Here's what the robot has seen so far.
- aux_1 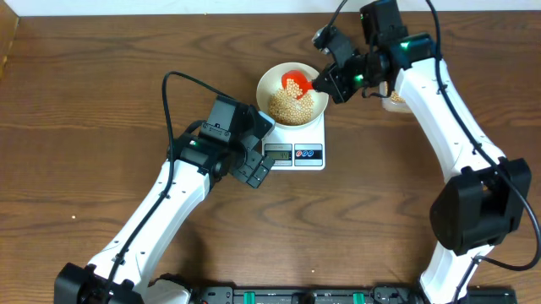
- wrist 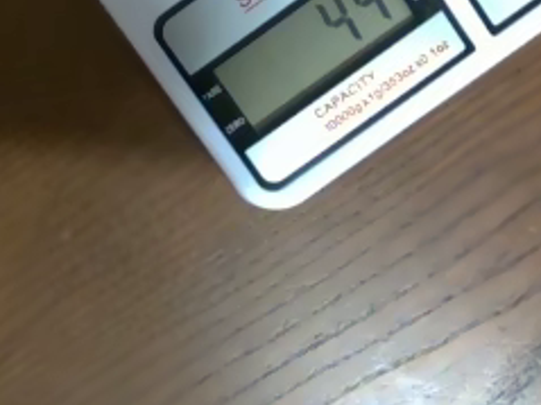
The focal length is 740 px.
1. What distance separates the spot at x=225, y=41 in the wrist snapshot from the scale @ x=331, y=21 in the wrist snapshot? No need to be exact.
3 centimetres
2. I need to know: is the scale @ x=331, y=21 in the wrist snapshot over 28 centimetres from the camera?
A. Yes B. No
B.
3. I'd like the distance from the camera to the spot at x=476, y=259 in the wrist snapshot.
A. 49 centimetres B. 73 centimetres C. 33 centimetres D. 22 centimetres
D.
